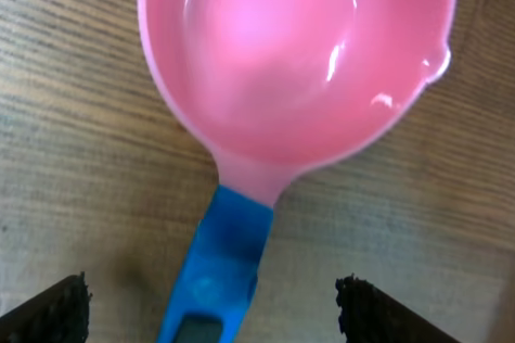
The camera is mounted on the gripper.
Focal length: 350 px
**Please tell me how far I should go up or down in the gripper's frame to center on the pink scoop near (x=294, y=59). Give it in centimeters. Format: JSON Count up as positive.**
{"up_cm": 5.5}

**Along the approach direction, how far must the gripper still advance to reach the blue handle near (x=213, y=294), in centimeters? Format: JSON**
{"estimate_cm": 0.7}

**I need the approach-axis distance from the fingertips to the pink scoop near (x=294, y=59). Give it in centimeters. Format: JSON**
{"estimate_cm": 4.7}

**Do I correct left or right to get aligned with the pink scoop near (x=294, y=59)? Format: JSON**
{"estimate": "right"}

